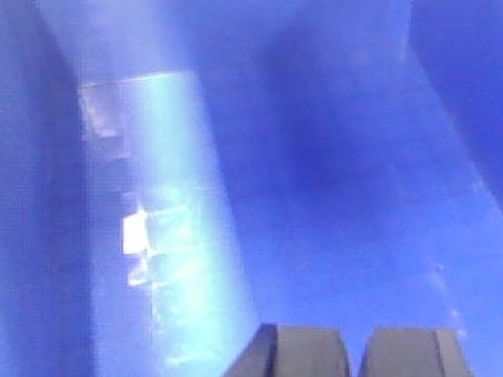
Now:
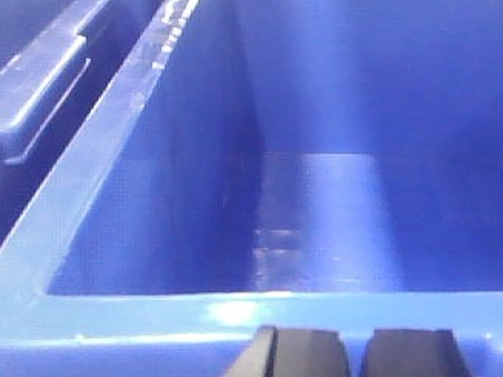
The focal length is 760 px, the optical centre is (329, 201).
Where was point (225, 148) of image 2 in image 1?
[36, 138]
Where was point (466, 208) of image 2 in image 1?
[289, 131]
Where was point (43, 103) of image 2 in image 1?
out of view
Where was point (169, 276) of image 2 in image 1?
[10, 367]
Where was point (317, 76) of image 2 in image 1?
[118, 6]
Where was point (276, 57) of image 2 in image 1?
out of view
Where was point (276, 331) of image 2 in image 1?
on the gripper
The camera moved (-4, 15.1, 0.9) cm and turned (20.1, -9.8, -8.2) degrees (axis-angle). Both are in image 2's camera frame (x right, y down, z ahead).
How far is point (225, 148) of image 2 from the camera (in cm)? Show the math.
Match in image 1: (36, 138)
Lens distortion: small
With the camera's turn undone = (36, 138) rotated by (-20.1, 9.8, 8.2) degrees = (165, 374)
Shift in y = 374 - 148 = 226 px
Pixels from centre = 374 - 201 = 173 px
Depth = (focal length * move down - pixels from centre * move ahead) / shift = (760 * 15.1 - 173 * 0.9) / 226 = (11476 - 155.7) / 226 = 11320.3 / 226 = 50.1 cm
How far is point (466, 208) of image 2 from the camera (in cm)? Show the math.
Match in image 1: (289, 131)
Lens distortion: small
With the camera's turn undone = (289, 131) rotated by (-20.1, 9.8, 8.2) degrees = (412, 407)
Shift in y = 407 - 208 = 199 px
Pixels from centre = 407 - 201 = 206 px
Depth = (focal length * move down - pixels from centre * move ahead) / shift = (760 * 15.1 - 206 * 0.9) / 199 = (11476 - 185.4) / 199 = 11290.6 / 199 = 56.7 cm
